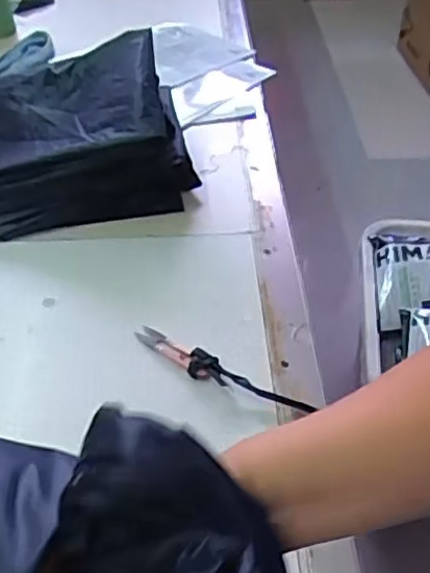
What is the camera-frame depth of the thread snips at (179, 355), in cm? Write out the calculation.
Edges: (137, 331), (226, 383)
True span across the line of sight ≈ 10.9 cm
Apparent span = sqrt((226 - 137)^2 + (383 - 331)^2) = 103 px
Focal length ≈ 650 px
Depth = focal length * true span / apparent span = 650 * 10.9 / 103 = 68.8 cm
